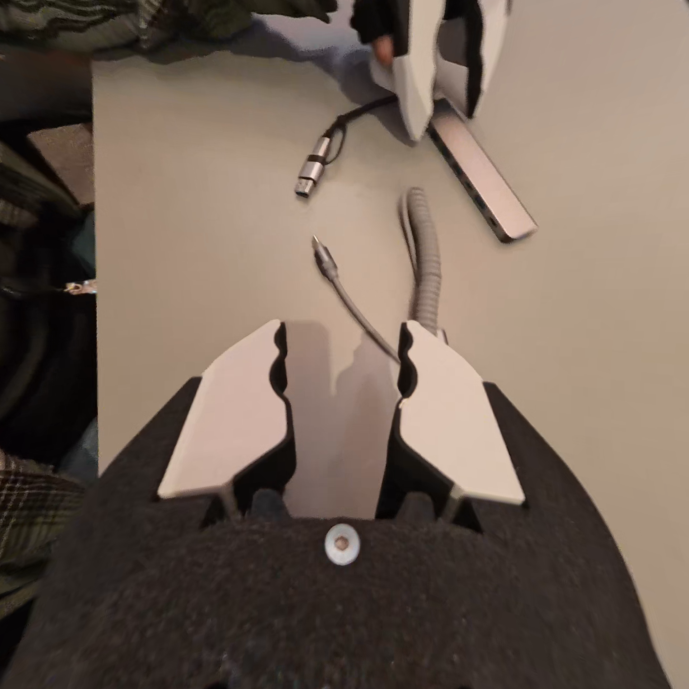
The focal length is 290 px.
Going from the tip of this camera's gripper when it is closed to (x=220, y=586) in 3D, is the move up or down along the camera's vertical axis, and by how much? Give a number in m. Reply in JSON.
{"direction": "down", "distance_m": 0.046}

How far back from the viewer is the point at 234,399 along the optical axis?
0.270 feet

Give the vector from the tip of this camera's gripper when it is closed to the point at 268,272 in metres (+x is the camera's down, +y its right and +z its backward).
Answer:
(-0.045, -0.058, -0.075)

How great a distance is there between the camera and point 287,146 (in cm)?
24.5

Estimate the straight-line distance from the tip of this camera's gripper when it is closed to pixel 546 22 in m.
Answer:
0.387

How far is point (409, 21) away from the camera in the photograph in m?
0.181

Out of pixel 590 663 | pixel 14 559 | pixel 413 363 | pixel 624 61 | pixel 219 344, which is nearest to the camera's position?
pixel 590 663

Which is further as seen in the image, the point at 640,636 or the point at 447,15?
the point at 447,15

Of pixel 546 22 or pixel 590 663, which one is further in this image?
pixel 546 22

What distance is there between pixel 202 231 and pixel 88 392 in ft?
0.753

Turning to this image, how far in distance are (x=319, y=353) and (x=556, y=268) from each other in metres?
0.193

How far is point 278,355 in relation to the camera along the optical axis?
10.1cm

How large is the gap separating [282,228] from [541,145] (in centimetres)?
23.3

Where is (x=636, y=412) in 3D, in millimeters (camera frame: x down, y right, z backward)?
(47, 200, -198)

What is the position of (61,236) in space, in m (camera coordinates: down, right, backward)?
(-0.127, -0.334, -0.341)

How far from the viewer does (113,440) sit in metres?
0.190

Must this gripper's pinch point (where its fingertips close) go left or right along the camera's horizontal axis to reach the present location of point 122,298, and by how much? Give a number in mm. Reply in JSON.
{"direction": "left", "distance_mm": 163}

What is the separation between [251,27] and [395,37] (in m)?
0.178

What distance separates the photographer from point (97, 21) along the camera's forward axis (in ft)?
0.774

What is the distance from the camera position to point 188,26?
0.822ft

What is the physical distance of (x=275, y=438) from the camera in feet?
0.235

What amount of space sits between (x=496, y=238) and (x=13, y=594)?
55.4cm

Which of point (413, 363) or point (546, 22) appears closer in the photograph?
point (413, 363)

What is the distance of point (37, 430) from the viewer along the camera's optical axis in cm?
26.5

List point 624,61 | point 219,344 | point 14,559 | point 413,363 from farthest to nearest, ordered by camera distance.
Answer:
point 624,61 → point 14,559 → point 219,344 → point 413,363

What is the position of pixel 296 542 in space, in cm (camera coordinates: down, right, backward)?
(3.4, -0.8, -4.9)

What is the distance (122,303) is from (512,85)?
38.0cm
